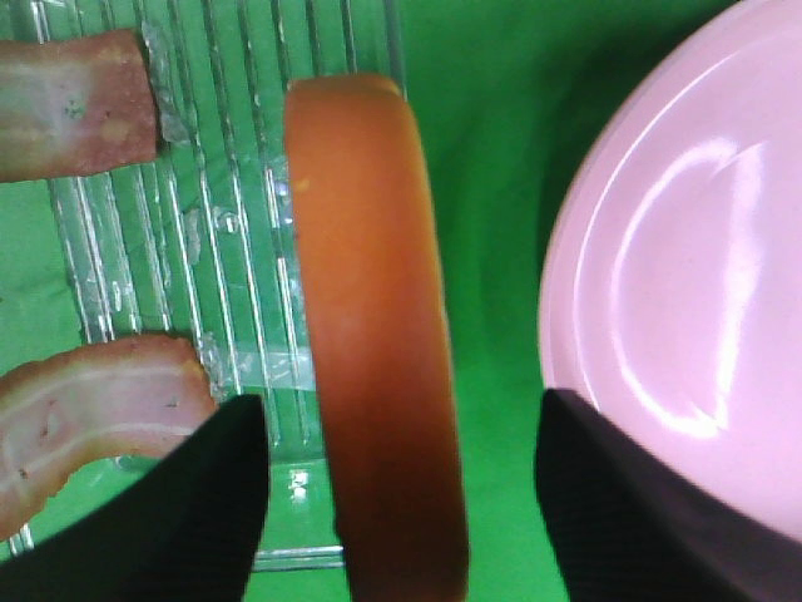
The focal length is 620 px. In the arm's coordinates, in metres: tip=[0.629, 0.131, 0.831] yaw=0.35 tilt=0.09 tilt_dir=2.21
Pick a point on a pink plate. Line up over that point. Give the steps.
Pink plate: pixel (672, 289)
Spot straight below the gripper: (400, 285)
Offset right in the picture ≈ 0.091 m
Offset up in the picture ≈ 0.004 m
Picture right, in the arm's axes = (cos(yaw), sin(yaw)) = (cos(0.35), sin(0.35)) = (0.939, 0.343)
Picture up, in the arm's axes = (-sin(yaw), cos(yaw)) = (-0.343, 0.939)
Move = offset right × picture right + offset up × picture up = 0.091 × (0.939, 0.343) + 0.004 × (-0.343, 0.939) = (0.084, 0.035) m
Goal = tip + move = (0.629, 0.131) + (0.084, 0.035) = (0.713, 0.166) m
Length of the move = √(0.084² + 0.035²) = 0.091 m
Lined up before moving (within 0.02 m)? 0.091 ≥ 0.02, so no
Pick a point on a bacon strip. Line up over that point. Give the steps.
Bacon strip: pixel (77, 97)
Spot straight below the gripper: (400, 285)
Offset right in the picture ≈ -0.107 m
Offset up in the picture ≈ 0.060 m
Picture right, in the arm's axes = (cos(yaw), sin(yaw)) = (cos(0.35), sin(0.35)) = (0.939, 0.343)
Picture up, in the arm's axes = (-sin(yaw), cos(yaw)) = (-0.343, 0.939)
Move = offset right × picture right + offset up × picture up = -0.107 × (0.939, 0.343) + 0.060 × (-0.343, 0.939) = (-0.121, 0.020) m
Goal = tip + move = (0.629, 0.131) + (-0.121, 0.020) = (0.508, 0.151) m
Length of the move = √((-0.121)² + 0.020²) = 0.123 m
Lined up before moving (within 0.02 m)? 0.123 ≥ 0.02, so no
